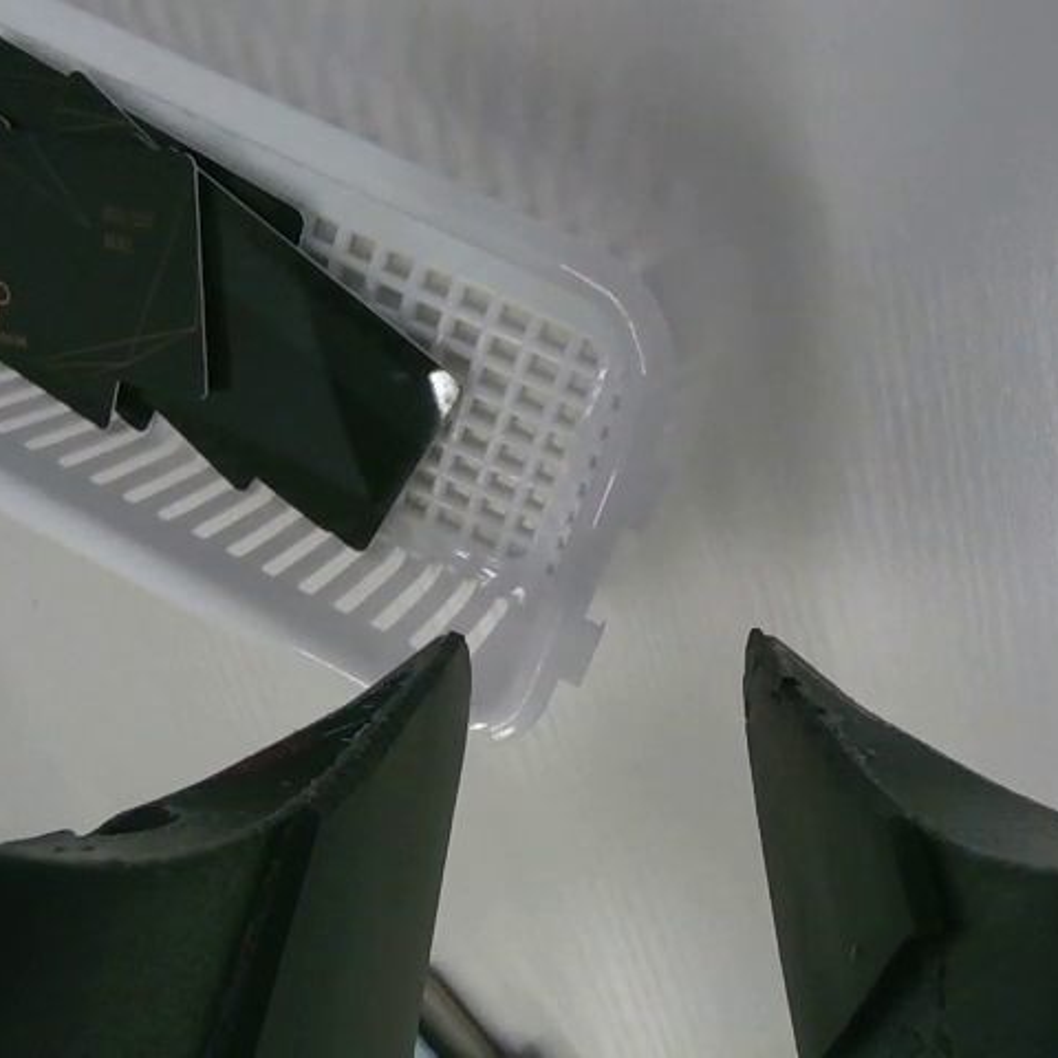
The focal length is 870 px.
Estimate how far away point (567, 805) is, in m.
0.231
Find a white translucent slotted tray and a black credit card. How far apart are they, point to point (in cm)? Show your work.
White translucent slotted tray: at (492, 549), depth ≈ 21.1 cm
Black credit card: at (62, 254), depth ≈ 20.6 cm
Difference in the image plane ≈ 12.6 cm
Depth difference = 21.1 − 20.6 = 0.5 cm
Total distance = √(difference in the image plane² + depth difference²) = √(12.6² + 0.5²) = 12.6 cm
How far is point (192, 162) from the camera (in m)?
0.188
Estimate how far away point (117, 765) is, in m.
0.278
